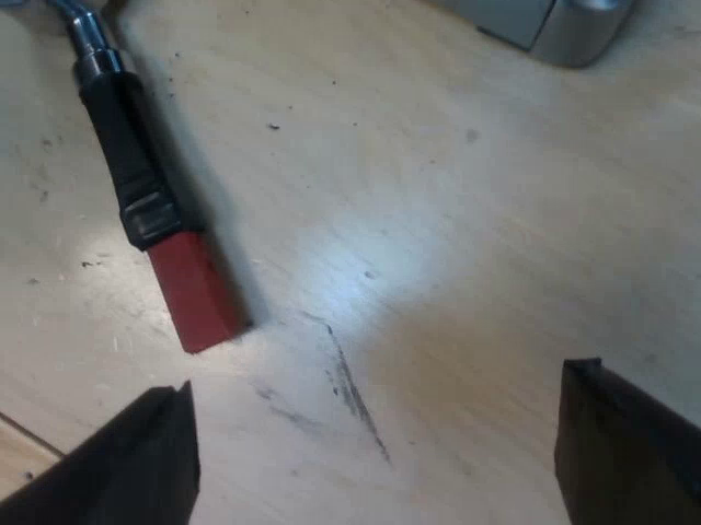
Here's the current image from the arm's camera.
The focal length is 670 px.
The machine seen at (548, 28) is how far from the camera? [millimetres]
234 millimetres
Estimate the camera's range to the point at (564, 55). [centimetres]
25 centimetres
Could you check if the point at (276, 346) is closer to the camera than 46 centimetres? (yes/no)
yes
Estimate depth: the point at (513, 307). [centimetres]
27 centimetres
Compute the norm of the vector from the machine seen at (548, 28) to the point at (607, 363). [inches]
5 inches
